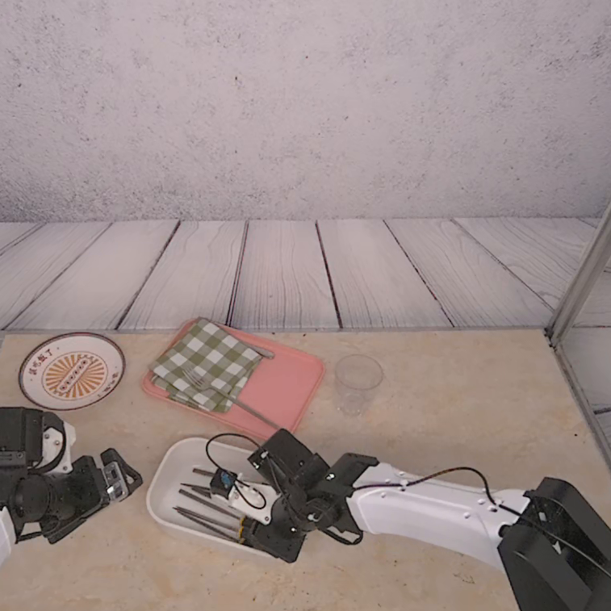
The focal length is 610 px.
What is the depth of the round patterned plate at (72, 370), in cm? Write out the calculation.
Physical size ≈ 20.2 cm
Edge pixels: (19, 370), (125, 370)
Size in pixels = 125 - 19 = 106 px
Depth = focal length · physical size / size in pixels = 610 · 20.2 / 106 = 116.2 cm
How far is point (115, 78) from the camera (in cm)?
89.9
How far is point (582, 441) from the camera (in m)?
1.069
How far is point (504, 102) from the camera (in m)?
0.926
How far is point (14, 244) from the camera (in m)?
1.116
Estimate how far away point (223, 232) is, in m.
1.098
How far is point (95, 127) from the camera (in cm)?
95.3
